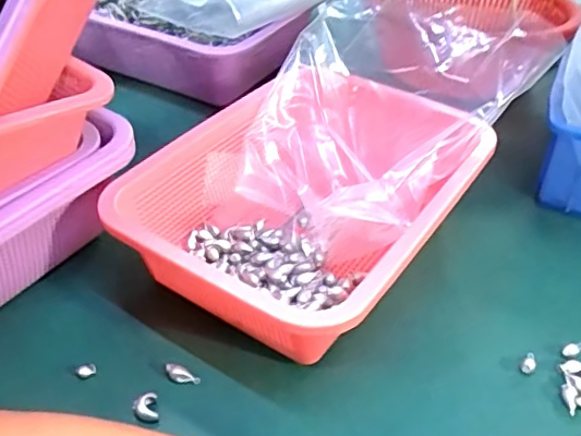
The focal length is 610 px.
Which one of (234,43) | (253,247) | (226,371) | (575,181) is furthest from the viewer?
(234,43)

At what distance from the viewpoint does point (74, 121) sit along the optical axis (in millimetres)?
419

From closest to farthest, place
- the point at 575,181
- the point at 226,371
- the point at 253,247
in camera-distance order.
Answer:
the point at 226,371
the point at 253,247
the point at 575,181

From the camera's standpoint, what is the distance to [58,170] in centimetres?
39.0

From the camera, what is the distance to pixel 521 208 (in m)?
0.528

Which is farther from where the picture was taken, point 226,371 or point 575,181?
point 575,181

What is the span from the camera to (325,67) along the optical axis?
526mm

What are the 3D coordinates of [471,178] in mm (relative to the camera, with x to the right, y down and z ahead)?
(128, -28, 431)

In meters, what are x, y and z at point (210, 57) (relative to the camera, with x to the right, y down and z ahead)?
(-0.075, -0.152, 0.573)

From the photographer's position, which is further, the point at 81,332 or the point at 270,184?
the point at 270,184

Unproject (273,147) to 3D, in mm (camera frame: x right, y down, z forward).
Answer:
(-14, -58, 500)

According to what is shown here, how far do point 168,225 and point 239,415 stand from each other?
15.2cm

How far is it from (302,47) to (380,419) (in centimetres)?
29.7

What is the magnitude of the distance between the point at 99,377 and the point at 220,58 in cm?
32.6

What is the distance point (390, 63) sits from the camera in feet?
1.762

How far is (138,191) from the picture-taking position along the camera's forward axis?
41.5cm

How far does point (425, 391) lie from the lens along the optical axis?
0.386 m

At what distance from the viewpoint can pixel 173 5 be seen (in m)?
0.619

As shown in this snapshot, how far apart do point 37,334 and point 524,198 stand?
40.9 cm

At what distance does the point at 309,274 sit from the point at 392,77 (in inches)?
8.13

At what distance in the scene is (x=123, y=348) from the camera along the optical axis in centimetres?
39.2
